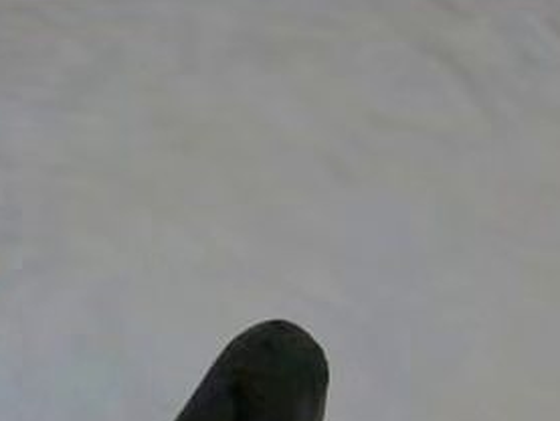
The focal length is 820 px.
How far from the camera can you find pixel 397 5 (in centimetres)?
69.2

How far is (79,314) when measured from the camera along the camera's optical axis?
1.250 feet

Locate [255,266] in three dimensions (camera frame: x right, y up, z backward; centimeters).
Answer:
(-1.1, -2.8, -40.9)

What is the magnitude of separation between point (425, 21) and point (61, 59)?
27.4cm

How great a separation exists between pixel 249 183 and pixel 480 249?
0.444 feet

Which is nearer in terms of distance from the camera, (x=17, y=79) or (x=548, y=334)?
(x=548, y=334)

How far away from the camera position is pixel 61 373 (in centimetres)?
35.1

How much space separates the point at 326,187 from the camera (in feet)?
1.533

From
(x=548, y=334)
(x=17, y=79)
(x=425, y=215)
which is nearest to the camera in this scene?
(x=548, y=334)

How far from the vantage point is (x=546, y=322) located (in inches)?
14.60

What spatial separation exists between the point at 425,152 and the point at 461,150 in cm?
2.3

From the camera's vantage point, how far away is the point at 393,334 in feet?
1.203

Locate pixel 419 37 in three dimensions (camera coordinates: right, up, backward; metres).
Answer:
(0.108, 0.131, -0.638)

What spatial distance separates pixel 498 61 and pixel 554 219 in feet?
0.665

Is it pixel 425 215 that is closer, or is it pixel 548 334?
pixel 548 334

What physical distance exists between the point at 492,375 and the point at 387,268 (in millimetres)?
85

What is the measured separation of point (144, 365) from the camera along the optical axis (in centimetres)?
35.4

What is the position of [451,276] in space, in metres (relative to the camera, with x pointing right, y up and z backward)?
(0.085, -0.033, -0.401)

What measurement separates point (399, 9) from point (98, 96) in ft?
0.866

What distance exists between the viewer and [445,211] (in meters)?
0.448

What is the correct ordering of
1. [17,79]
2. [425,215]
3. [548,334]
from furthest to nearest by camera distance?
[17,79] → [425,215] → [548,334]

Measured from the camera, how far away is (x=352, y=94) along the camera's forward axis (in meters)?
0.560

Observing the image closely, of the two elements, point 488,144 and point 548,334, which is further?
point 488,144
